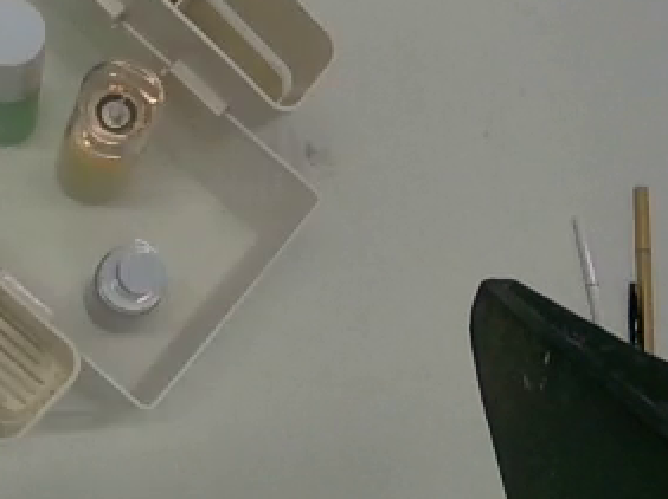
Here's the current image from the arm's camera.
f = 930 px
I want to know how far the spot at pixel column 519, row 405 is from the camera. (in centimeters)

Close to 13.1 cm.

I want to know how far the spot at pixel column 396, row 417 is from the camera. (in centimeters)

Close to 50.1 cm.

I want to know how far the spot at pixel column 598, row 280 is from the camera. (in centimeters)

Close to 55.7 cm.

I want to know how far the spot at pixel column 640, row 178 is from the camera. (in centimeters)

Close to 58.0 cm.

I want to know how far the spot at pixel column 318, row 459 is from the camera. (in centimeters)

Close to 48.3 cm.

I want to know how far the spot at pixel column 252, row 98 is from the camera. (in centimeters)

Close to 37.3 cm.

